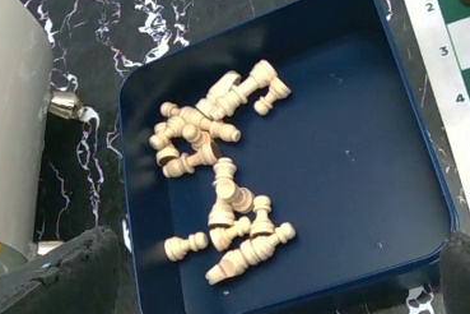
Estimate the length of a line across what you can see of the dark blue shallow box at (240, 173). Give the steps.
Actual size ≈ 19.9 cm
Endpoints: (127, 206), (422, 122)
Size in the image = √((422 - 127)² + (206 - 122)²) = 307 px
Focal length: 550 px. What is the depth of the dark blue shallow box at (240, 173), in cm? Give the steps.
Distance from the camera = focal length · actual size / size in the image = 550 · 19.9 / 307 = 35.7 cm
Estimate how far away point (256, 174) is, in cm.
38.3
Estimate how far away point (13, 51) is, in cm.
35.1
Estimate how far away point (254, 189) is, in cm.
37.9
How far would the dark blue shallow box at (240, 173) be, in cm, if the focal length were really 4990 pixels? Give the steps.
Distance from the camera = focal length · actual size / size in the image = 4990 · 19.9 / 307 = 323.5 cm
